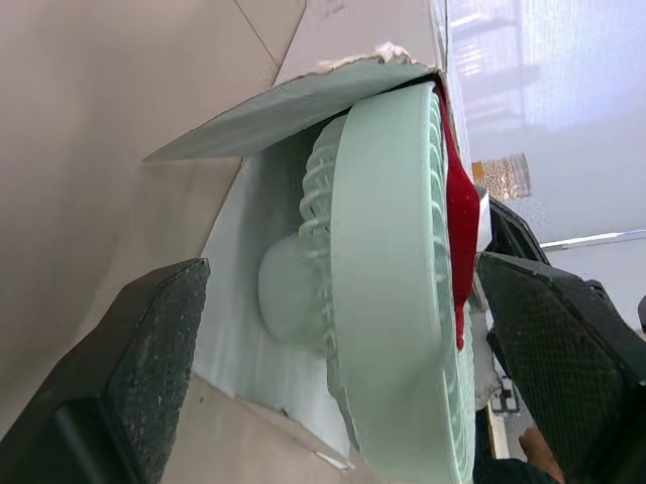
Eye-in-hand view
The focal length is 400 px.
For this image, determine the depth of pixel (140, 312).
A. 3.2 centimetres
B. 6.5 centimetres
B
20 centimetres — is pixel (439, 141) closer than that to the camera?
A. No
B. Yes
B
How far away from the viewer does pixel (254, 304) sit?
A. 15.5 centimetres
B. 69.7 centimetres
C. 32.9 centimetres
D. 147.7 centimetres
A
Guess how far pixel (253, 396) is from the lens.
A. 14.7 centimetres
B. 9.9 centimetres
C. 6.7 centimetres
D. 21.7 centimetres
A
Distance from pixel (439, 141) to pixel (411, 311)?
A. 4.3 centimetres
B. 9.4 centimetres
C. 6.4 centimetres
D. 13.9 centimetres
A
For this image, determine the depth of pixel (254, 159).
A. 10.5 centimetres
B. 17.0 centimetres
B
